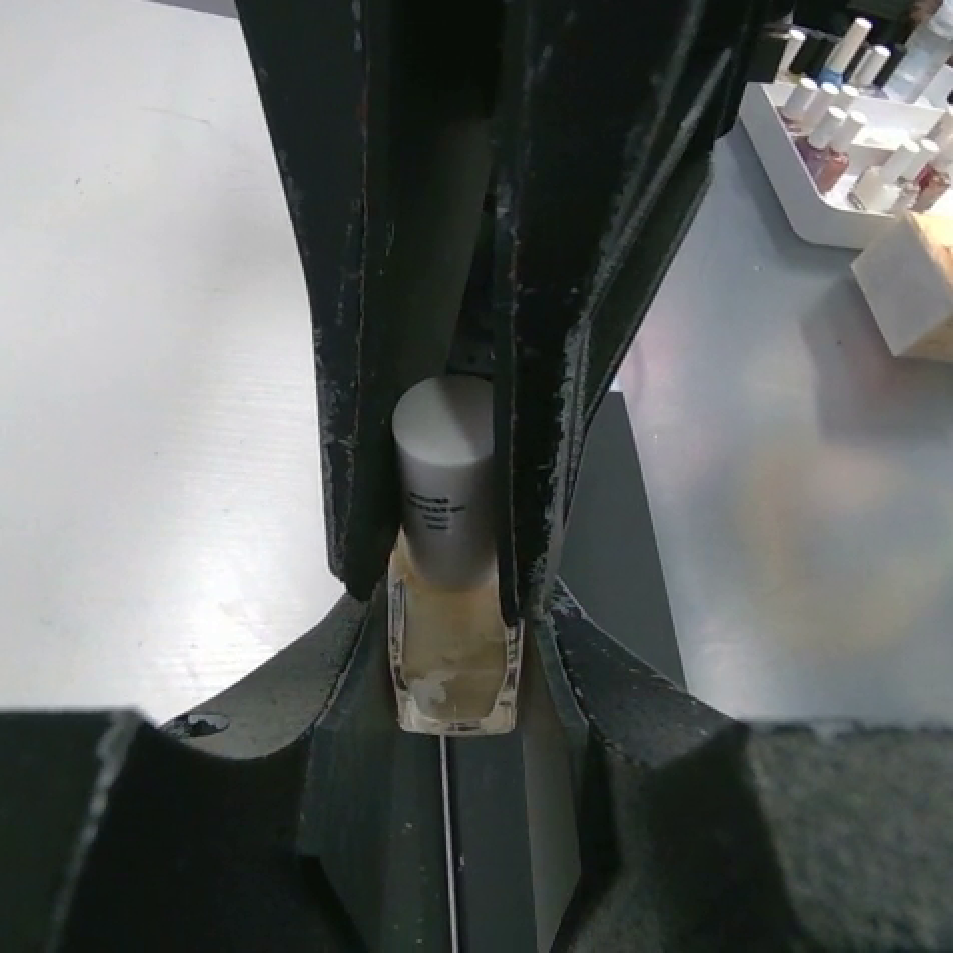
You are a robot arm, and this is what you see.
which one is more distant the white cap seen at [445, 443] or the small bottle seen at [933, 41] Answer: small bottle
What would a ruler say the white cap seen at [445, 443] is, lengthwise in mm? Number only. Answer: 30
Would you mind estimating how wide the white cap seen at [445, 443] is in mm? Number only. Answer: 11
